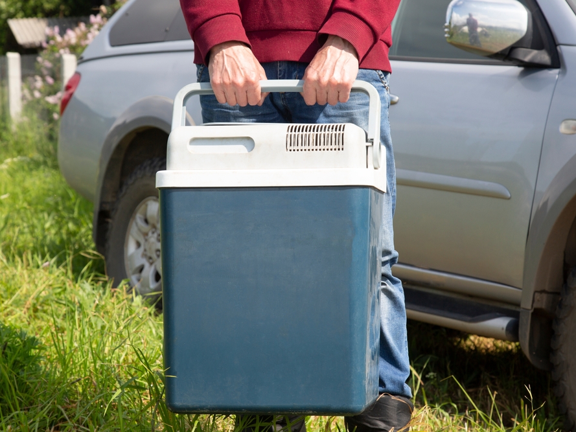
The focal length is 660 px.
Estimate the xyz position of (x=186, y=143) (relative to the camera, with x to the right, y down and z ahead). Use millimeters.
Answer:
(-208, -149, 1350)

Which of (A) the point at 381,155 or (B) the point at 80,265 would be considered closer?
(A) the point at 381,155

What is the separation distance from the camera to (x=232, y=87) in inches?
57.0

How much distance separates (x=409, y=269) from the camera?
2.50 metres

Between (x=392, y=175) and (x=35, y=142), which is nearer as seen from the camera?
(x=392, y=175)

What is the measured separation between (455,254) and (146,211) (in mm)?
1479

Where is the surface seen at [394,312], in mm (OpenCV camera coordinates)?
(274, 249, 1694)

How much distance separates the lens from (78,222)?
14.8 feet

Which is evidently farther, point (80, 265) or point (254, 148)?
point (80, 265)

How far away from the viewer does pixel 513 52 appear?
7.25 ft

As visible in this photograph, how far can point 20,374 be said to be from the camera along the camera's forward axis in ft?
7.09

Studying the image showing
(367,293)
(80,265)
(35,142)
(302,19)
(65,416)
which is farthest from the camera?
(35,142)

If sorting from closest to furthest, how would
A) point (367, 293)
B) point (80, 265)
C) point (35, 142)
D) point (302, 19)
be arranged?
point (367, 293) → point (302, 19) → point (80, 265) → point (35, 142)

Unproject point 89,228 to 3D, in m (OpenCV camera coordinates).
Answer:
(-1.30, 0.08, 4.30)

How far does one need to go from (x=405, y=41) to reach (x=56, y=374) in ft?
5.99

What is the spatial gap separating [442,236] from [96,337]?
52.2 inches

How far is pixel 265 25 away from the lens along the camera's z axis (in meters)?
1.58

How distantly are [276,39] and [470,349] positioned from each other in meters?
1.86

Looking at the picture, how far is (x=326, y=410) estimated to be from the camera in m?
1.32

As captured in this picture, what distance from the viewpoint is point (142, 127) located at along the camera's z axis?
310 centimetres

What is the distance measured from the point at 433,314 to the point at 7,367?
4.78 feet

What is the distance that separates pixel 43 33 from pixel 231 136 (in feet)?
90.1

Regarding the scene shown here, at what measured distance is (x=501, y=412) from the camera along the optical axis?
2368 mm
